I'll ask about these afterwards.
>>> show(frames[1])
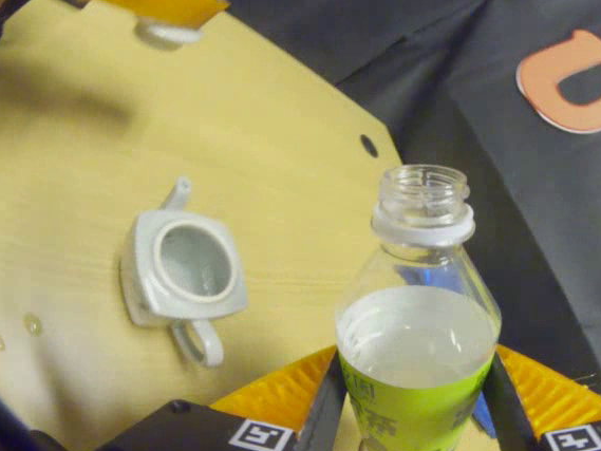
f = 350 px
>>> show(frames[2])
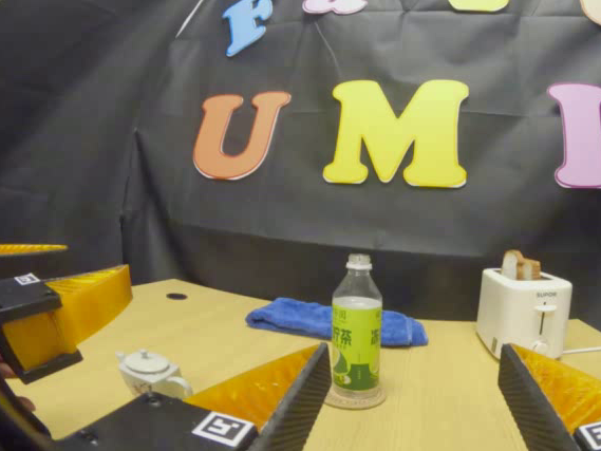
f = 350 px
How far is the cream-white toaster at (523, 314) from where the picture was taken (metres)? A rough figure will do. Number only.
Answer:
0.42
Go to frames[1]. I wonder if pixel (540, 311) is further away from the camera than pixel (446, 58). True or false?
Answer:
false
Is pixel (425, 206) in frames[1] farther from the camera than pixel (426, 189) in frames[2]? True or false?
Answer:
false
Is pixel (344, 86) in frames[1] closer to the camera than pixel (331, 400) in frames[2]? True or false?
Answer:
false
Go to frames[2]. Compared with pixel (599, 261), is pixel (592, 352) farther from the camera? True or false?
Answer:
false
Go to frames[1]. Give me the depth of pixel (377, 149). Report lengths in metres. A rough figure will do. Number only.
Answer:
0.73
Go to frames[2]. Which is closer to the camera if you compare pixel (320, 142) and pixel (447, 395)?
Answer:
pixel (447, 395)
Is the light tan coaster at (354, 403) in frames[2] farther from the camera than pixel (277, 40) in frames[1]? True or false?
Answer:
false
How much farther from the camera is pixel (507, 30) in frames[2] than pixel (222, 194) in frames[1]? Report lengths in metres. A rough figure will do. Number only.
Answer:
0.32
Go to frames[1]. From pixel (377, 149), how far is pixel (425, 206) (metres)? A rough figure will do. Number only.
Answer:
0.68
